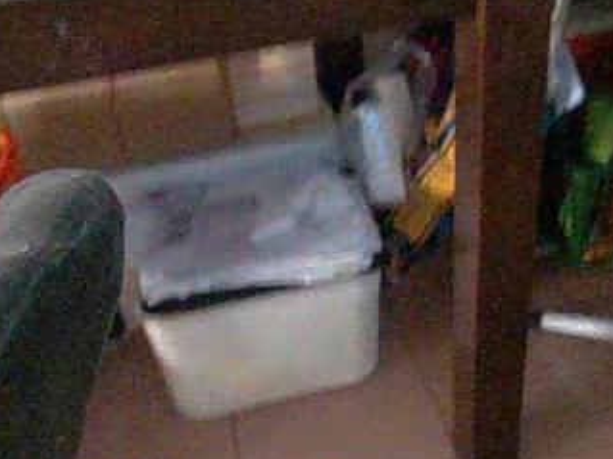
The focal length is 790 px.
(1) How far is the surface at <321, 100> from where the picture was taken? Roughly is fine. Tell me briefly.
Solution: Close to 115cm.
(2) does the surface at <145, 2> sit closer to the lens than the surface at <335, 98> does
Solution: Yes
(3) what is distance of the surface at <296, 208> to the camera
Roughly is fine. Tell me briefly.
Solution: Close to 101cm.
